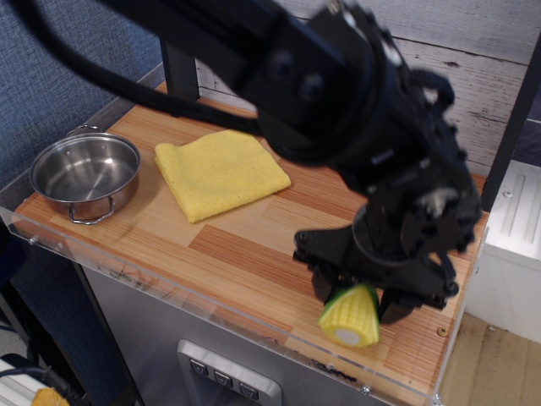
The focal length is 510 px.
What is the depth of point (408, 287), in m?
0.305
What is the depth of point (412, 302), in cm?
31.6
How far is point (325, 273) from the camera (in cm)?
32.5
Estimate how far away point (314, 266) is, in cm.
32.6
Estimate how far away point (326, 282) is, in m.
0.330
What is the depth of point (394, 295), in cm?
33.2
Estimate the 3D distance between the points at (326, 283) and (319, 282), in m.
0.005
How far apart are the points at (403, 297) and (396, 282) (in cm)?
1.8
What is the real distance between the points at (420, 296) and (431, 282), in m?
0.015
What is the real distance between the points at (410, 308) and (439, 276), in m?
0.028
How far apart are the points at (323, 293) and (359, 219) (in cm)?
9.2
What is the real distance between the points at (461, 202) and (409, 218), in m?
0.021
